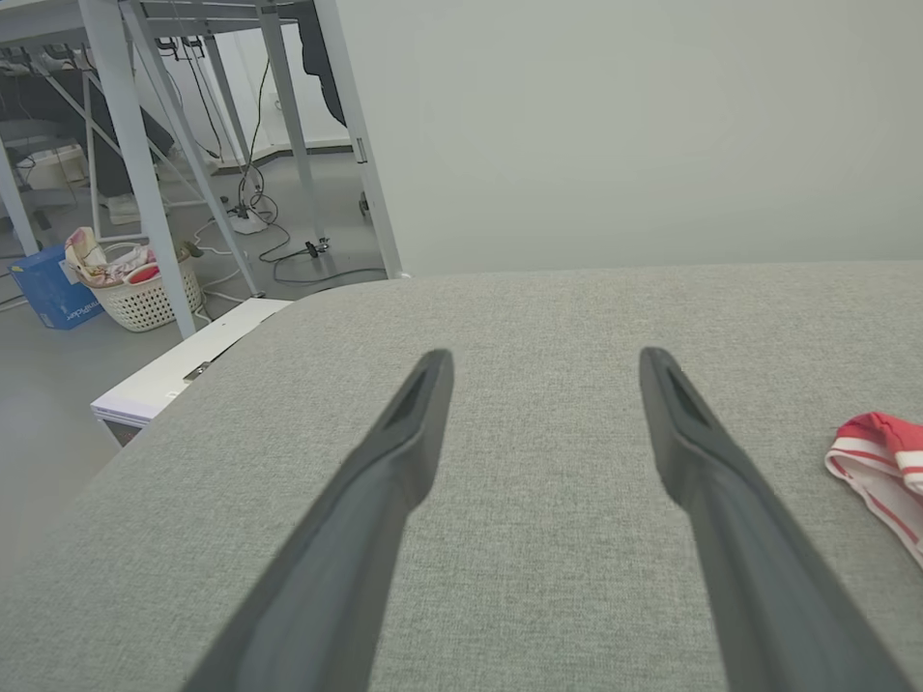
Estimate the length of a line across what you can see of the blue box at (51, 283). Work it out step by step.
Physical size ≈ 21.6 cm
Endpoints: (34, 255), (77, 325)
Size in pixels = sqrt((77 - 34)^2 + (325 - 255)^2) = 82 px
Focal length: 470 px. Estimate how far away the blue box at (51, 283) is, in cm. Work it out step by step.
Depth = focal length * physical size / size in pixels = 470 * 21.6 / 82 = 123.8 cm
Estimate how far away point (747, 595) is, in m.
0.06
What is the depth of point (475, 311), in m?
0.41
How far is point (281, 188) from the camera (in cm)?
236.4
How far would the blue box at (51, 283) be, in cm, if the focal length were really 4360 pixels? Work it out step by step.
Depth = focal length * physical size / size in pixels = 4360 * 21.6 / 82 = 1148.5 cm
